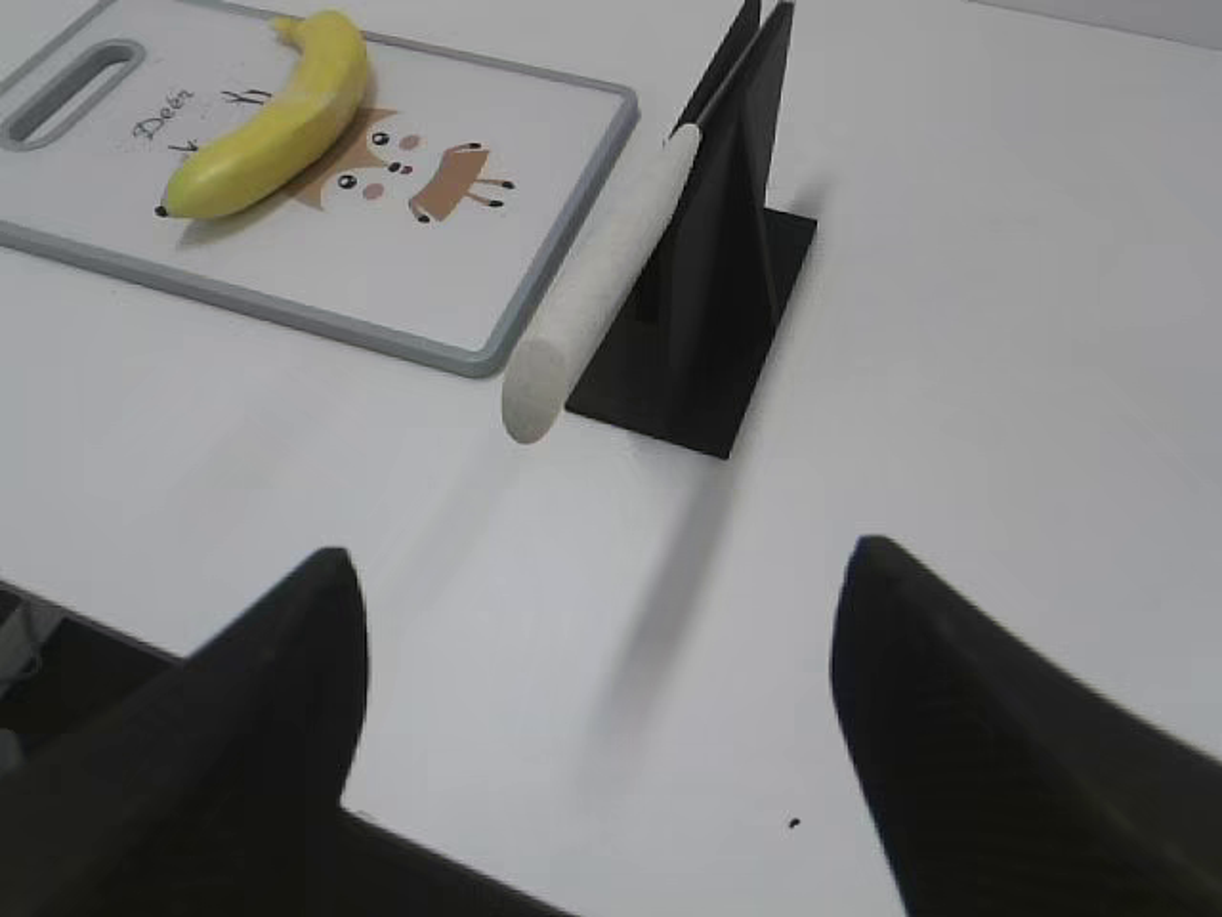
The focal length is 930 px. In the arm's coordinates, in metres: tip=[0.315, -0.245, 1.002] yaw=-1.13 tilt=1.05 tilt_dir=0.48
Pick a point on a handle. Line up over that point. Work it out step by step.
Handle: at (592, 287)
Where the gripper would land: (646, 913)
Gap right in the picture ~ -0.007 m
Gap up in the picture ~ 0.138 m
Picture right, in the arm's axes = (cos(yaw), sin(yaw)) = (cos(-1.13), sin(-1.13)) = (0.427, -0.904)
Picture up, in the arm's axes = (-sin(yaw), cos(yaw)) = (0.904, 0.427)
Move = gap right * picture right + gap up * picture up = -0.007 * (0.427, -0.904) + 0.138 * (0.904, 0.427) = (0.122, 0.065) m
Target = tip + move = (0.315, -0.245) + (0.122, 0.065) = (0.437, -0.180) m
Distance to move = sqrt(0.122**2 + 0.065**2) = 0.138 m
Lined up already (within 0.02 m)? 0.138 >= 0.02, so no
